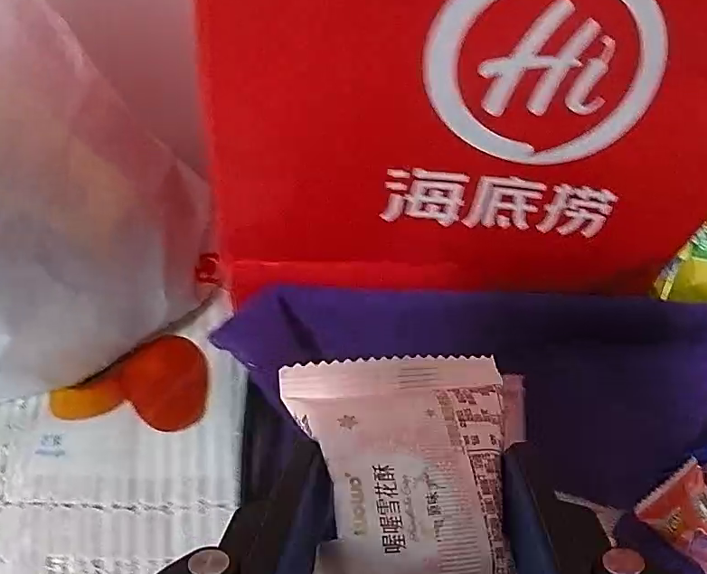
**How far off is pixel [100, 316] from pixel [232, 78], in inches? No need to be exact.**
roughly 5 inches

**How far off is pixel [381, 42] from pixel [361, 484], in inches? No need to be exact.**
roughly 5 inches

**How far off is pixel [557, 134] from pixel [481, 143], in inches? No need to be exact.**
roughly 1 inch

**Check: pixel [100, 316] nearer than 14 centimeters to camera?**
Nope.

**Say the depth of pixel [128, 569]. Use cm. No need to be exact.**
It's roughly 19 centimeters from the lens.

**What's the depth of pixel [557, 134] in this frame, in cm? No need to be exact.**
Somewhere near 19 centimeters.

